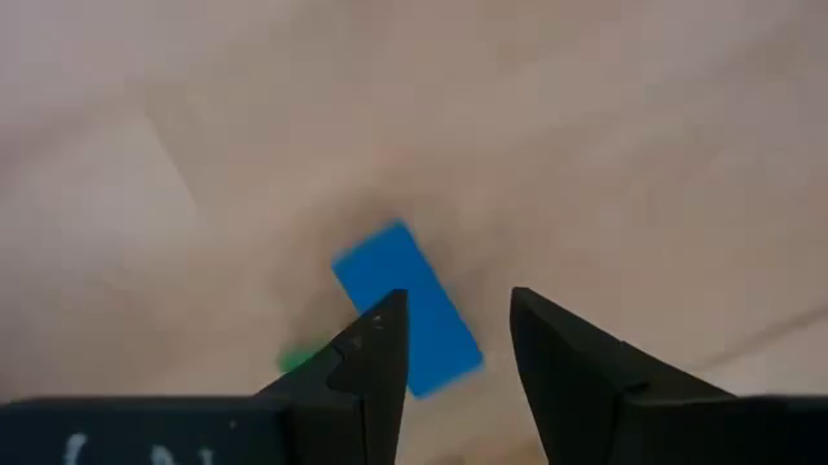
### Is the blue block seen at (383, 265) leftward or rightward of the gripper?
left

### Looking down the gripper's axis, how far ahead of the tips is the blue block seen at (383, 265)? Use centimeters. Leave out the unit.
3.6

